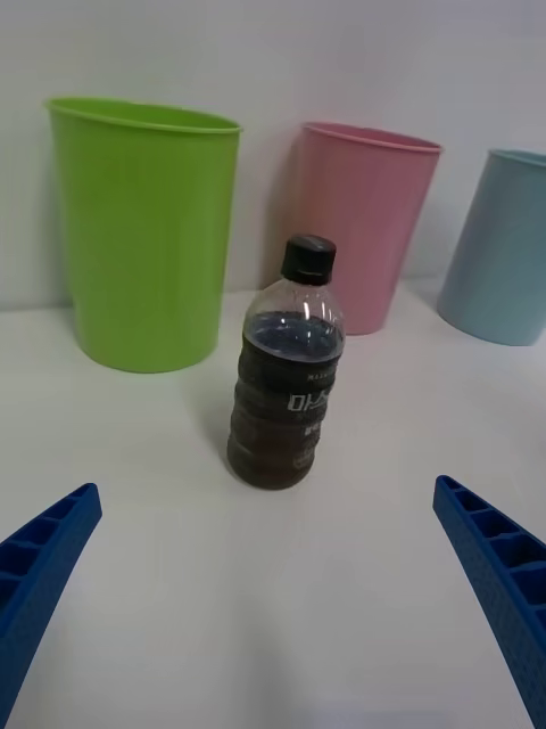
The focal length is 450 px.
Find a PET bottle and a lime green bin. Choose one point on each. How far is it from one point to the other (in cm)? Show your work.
PET bottle: at (286, 384), depth ≈ 28.3 cm
Lime green bin: at (143, 231), depth ≈ 36.6 cm
Offset in the image plane ≈ 16.7 cm
Depth offset = 36.6 - 28.3 = 8.3 cm
Straight-line distance = √(offset in the image plane² + depth offset²) = √(16.7² + 8.3²) = 18.6 cm
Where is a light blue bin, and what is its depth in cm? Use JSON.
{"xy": [502, 247], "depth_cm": 55.6}
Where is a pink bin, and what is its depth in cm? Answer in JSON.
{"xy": [356, 223], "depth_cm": 48.7}
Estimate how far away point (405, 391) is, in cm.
48.1
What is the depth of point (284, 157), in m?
0.560
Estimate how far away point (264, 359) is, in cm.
27.9
